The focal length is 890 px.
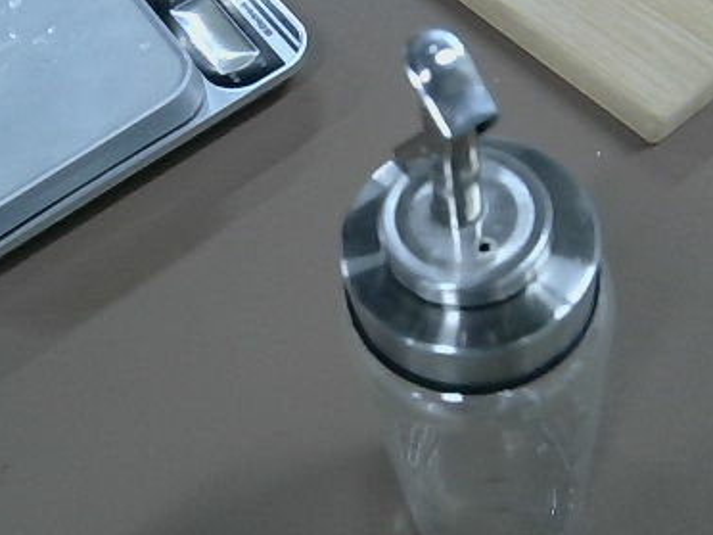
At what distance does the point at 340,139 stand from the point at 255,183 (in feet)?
0.14

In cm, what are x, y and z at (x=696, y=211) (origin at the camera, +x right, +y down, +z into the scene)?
(13.4, -2.2, 35.0)

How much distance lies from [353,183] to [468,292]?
0.746ft

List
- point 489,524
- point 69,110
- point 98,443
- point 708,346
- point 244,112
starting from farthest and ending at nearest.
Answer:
point 244,112 → point 69,110 → point 98,443 → point 708,346 → point 489,524

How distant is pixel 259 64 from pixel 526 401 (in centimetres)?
26.2

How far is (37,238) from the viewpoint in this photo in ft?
1.31

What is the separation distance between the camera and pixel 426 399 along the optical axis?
0.595 feet

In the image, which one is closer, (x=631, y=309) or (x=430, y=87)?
(x=430, y=87)

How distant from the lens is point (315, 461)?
1.073ft

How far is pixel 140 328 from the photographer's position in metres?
0.37

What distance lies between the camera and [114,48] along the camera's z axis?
0.40 m

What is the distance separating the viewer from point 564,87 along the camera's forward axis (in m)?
0.39

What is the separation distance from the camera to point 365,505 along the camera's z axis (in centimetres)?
31.6

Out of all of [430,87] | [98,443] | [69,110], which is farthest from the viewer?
[69,110]

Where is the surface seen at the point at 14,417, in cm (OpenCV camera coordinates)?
(-13.8, 6.0, 35.7)

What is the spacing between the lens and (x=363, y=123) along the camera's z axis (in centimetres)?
40.0

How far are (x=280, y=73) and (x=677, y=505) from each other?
0.24 m

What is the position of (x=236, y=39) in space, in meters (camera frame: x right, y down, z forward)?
(-0.055, -0.106, 0.409)

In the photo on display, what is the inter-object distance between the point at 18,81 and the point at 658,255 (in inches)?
11.21

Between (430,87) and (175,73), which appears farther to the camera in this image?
(175,73)

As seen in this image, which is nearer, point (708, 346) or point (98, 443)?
point (708, 346)

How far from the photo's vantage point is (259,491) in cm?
32.5

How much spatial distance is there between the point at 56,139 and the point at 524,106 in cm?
20.2
